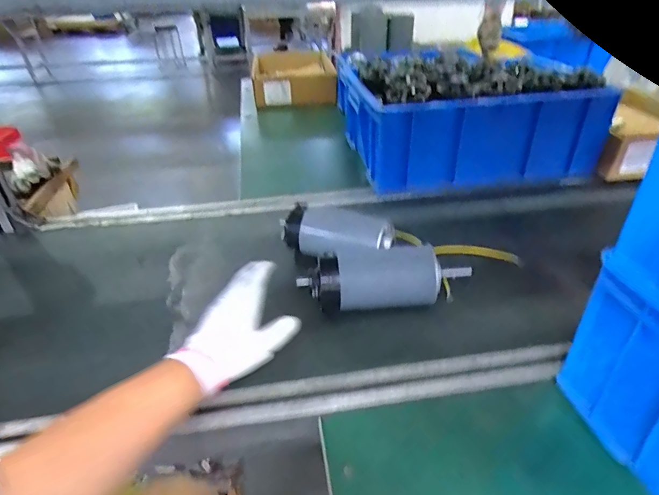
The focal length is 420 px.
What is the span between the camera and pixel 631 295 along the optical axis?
0.354 metres

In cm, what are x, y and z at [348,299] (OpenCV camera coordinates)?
(2.4, 6.8, 55.0)

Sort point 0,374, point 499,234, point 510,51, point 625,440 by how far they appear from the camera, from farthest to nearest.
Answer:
point 510,51
point 499,234
point 0,374
point 625,440

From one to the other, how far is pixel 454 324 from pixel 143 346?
0.441 meters

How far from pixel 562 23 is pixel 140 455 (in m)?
2.041

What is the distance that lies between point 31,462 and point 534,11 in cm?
197.6

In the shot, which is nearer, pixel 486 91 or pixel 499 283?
pixel 499 283

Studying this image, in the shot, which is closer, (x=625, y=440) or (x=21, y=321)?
(x=625, y=440)

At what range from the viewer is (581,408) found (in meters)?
0.437

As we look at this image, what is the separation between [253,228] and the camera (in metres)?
0.759

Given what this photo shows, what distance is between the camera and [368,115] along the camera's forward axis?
867mm

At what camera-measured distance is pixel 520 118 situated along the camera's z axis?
808mm

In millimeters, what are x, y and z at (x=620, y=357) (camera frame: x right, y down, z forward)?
(261, 99, 381)

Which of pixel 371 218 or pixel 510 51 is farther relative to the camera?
pixel 510 51

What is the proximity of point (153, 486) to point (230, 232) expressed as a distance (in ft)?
1.348

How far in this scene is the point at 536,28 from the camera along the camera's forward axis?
1674 mm

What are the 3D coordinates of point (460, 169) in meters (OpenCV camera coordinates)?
(0.264, -0.158, 0.855)

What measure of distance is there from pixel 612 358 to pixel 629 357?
0.079ft

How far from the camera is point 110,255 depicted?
767 mm

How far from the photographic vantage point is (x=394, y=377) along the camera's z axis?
0.483 metres

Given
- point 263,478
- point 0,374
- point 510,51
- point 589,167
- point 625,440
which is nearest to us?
point 625,440

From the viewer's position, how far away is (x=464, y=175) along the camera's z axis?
863 mm

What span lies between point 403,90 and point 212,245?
0.449 metres
